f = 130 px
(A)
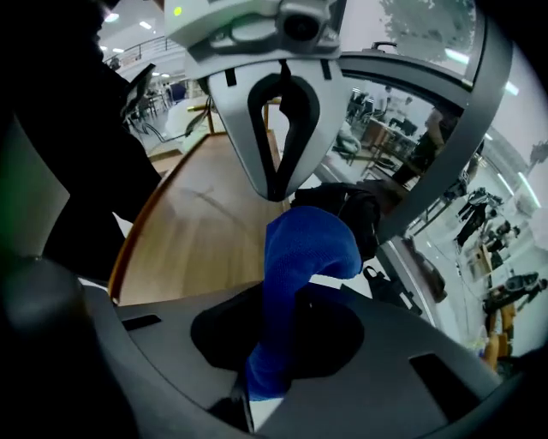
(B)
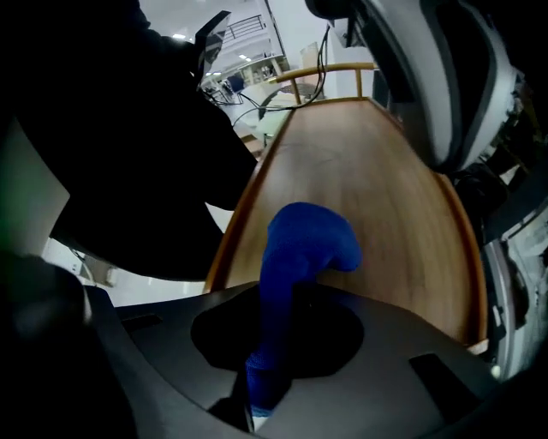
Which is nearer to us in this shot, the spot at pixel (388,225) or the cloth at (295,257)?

the cloth at (295,257)

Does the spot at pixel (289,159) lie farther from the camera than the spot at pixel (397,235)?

yes

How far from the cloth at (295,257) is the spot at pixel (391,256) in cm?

9.8 centimeters

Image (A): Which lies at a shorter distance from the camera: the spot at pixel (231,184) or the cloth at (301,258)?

the cloth at (301,258)

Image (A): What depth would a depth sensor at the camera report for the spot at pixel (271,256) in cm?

9.1 centimeters

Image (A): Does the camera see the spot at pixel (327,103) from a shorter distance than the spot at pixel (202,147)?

yes

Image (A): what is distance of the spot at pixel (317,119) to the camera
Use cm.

7.4 centimeters

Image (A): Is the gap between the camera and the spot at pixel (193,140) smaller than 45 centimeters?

no

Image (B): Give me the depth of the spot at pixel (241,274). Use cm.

13.9 centimeters

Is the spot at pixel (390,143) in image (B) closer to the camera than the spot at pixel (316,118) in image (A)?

no

